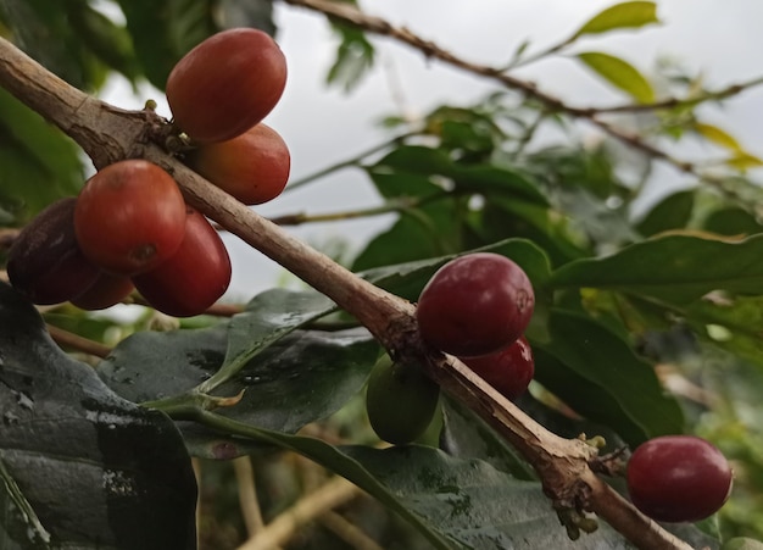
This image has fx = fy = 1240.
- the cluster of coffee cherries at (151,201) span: 2 inches
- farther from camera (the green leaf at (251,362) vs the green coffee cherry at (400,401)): The green leaf
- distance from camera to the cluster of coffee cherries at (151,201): 6 inches
